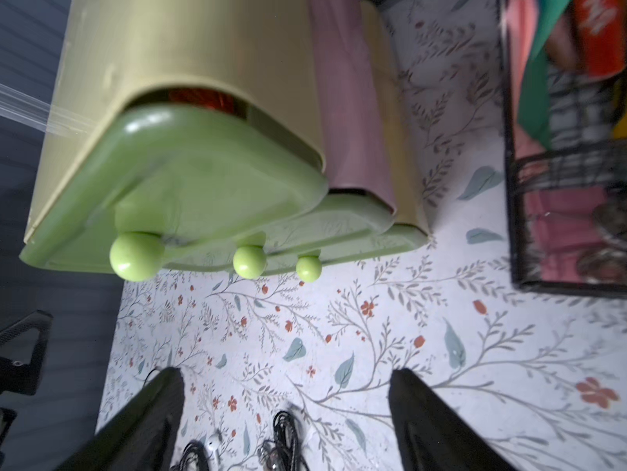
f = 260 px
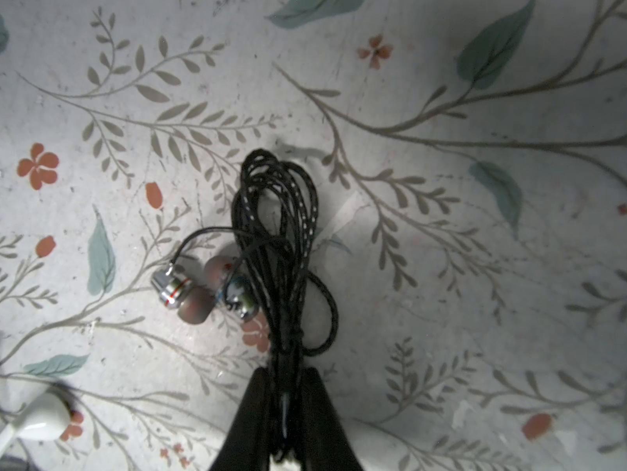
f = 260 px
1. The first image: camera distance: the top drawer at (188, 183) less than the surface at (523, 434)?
yep
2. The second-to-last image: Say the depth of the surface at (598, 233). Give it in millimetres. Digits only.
157
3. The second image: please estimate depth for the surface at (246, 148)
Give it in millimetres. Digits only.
95
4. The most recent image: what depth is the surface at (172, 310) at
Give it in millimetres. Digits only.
98
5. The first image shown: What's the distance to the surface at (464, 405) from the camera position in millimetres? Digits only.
200
